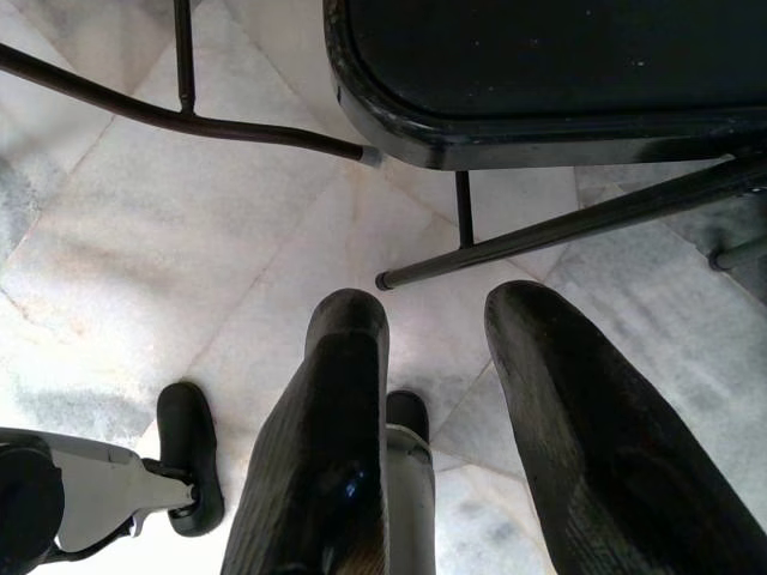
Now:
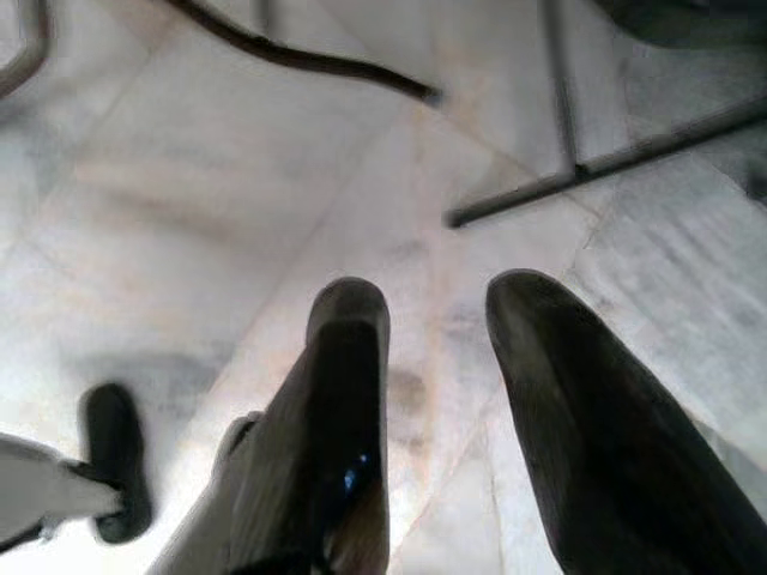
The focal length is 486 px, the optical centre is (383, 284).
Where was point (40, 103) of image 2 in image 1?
[19, 158]
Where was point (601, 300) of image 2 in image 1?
hidden
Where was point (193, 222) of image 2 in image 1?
[141, 273]
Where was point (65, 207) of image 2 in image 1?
[32, 254]
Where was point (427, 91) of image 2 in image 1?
[364, 152]
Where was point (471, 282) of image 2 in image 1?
[404, 344]
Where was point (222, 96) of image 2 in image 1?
[175, 154]
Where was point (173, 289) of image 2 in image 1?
[118, 336]
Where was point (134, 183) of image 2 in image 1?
[92, 235]
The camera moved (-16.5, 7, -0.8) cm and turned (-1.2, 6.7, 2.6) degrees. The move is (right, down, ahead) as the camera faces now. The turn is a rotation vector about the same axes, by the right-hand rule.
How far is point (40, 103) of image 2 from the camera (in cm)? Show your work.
Match in image 1: (19, 158)
Lens distortion: small
Without the rotation = (19, 158) rotated by (1.2, -6.7, -2.6) degrees = (-88, 153)
Parallax in x = -88 - 40 = -128 px
Pixels from centre = -88 - 383 = -471 px
Depth = (focal length · move right - pixels from centre · move ahead) / parallax = (486 · (-16.5) - (-471) · (-0.8)) / (-128) = (-8019 - 376.8) / (-128) = -8395.8 / (-128) = 65.6 cm
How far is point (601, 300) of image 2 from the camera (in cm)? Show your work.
Match in image 1: hidden, so can't triangulate
Depth ≈ 66.4 cm
